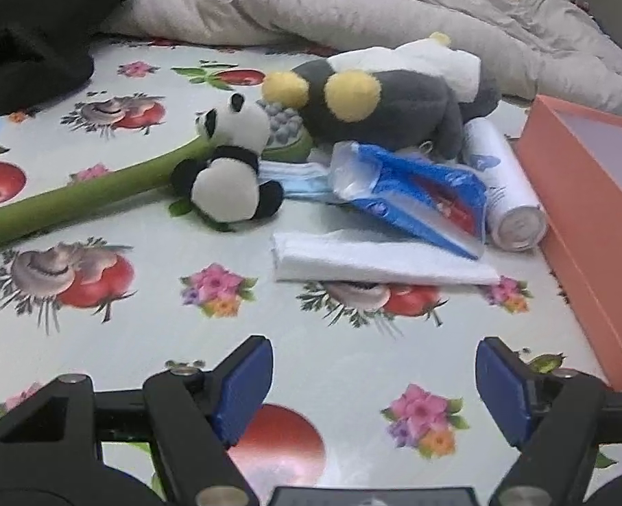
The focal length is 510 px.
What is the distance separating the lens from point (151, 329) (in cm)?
34.7

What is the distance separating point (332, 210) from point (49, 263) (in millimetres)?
267

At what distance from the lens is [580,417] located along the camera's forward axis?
7.9 centimetres

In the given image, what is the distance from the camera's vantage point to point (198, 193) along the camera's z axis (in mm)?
431

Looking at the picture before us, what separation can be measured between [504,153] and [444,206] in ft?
0.471

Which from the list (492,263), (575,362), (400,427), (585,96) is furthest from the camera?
(585,96)

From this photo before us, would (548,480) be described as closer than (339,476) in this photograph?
Yes

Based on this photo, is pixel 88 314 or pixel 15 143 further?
pixel 15 143

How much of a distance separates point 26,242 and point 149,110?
0.249 m

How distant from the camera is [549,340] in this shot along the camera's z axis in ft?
1.320

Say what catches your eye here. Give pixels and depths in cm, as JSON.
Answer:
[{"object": "pale blue face mask", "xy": [298, 183], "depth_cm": 48.9}, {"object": "small panda plush", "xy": [233, 171], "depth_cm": 42.6}, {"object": "long green stem-shaped toy", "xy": [27, 216], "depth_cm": 38.0}, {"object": "fruit-and-flower bedsheet", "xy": [151, 340], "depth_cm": 34.1}, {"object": "folded white cloth", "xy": [377, 259], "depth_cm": 42.5}, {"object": "white cylinder", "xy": [504, 196], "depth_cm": 48.6}]

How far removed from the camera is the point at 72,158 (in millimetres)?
483

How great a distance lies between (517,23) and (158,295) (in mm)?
984

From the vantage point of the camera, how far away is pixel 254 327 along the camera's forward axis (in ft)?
1.208

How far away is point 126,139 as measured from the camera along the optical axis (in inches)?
20.53

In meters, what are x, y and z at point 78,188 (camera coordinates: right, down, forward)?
(-0.203, -0.053, 0.411)

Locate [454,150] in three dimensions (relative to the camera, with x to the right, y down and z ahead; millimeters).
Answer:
(161, -117, 558)

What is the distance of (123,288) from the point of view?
37.2 cm
